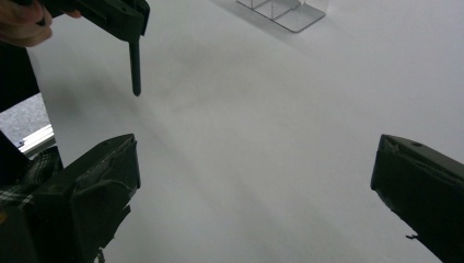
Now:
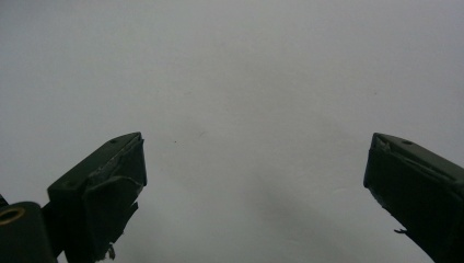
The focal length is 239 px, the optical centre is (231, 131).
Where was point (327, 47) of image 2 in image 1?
out of view
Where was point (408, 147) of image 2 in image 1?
on the gripper
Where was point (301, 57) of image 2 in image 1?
out of view
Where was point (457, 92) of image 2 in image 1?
out of view
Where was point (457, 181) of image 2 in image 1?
on the gripper
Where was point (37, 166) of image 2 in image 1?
out of view
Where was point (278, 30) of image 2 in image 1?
hidden
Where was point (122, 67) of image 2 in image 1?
[250, 200]
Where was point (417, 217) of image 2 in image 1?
on the gripper
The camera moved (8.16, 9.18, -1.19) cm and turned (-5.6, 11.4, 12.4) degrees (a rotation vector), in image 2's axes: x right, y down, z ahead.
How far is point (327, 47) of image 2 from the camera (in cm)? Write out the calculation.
In image 1: out of view, so can't triangulate
Depth by eye ≈ 20.0 cm
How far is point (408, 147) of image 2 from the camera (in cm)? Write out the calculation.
In image 1: it moves with the camera, so can't triangulate
Depth by eye ≈ 7.5 cm
